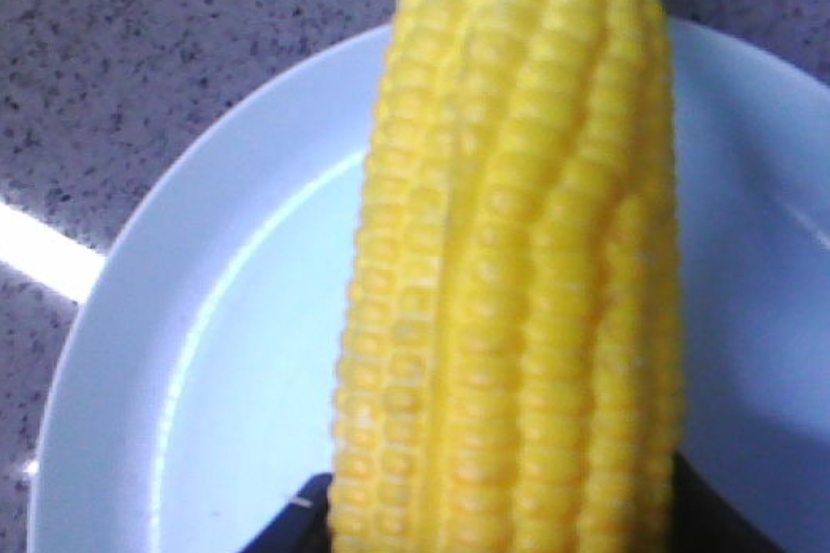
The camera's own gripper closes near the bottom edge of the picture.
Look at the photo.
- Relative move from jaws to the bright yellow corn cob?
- 0.0 centimetres right, 2.9 centimetres up and 1.3 centimetres back
